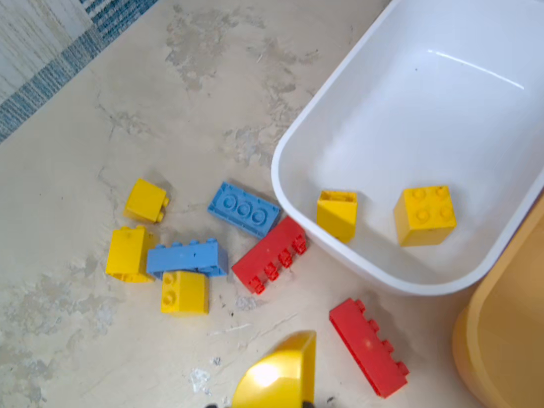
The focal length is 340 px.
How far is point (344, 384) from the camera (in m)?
0.259
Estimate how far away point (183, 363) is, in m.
0.287
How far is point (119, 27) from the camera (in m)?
0.503
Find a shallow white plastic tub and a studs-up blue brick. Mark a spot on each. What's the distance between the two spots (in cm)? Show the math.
Shallow white plastic tub: pixel (465, 89), depth ≈ 31.6 cm
Studs-up blue brick: pixel (237, 206), depth ≈ 31.7 cm
Offset in the image plane ≈ 24.0 cm
Depth offset = 31.7 - 31.6 = 0.1 cm
Distance = sqrt(offset in the image plane^2 + depth offset^2) = sqrt(24.0^2 + 0.1^2) = 24.0 cm
